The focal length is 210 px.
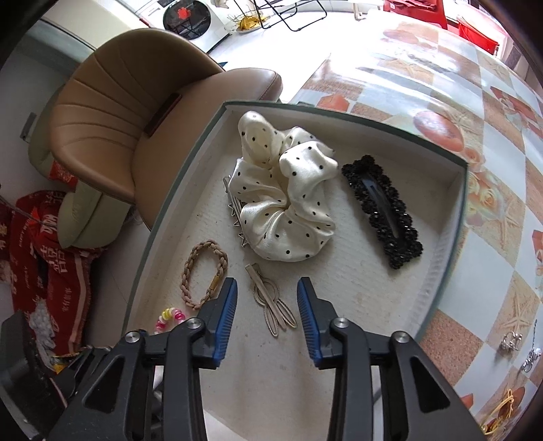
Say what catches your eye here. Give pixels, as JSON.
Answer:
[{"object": "shallow grey-rimmed tray", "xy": [455, 210]}, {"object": "patterned table", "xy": [441, 78]}]

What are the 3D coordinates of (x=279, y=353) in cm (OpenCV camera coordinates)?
(1.0, 8.9, 13.5)

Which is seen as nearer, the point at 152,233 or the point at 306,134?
the point at 306,134

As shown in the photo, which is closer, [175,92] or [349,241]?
[349,241]

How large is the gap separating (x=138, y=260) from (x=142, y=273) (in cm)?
113.2

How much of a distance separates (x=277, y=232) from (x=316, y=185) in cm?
3.9

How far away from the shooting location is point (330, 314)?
0.279 ft

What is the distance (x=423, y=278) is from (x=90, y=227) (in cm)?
141.4

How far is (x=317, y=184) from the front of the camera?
0.128 metres

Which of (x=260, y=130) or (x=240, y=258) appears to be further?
(x=240, y=258)

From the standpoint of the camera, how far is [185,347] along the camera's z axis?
6.4 cm

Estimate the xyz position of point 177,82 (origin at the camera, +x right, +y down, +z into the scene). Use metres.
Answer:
(-0.287, -0.485, 0.505)

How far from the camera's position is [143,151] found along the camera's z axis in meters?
0.520

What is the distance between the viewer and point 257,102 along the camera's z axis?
0.153 m

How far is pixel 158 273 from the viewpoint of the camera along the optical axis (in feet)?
0.611

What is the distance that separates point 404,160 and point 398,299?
0.095m

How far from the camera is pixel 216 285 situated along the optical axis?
162mm

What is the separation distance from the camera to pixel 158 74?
1.523ft
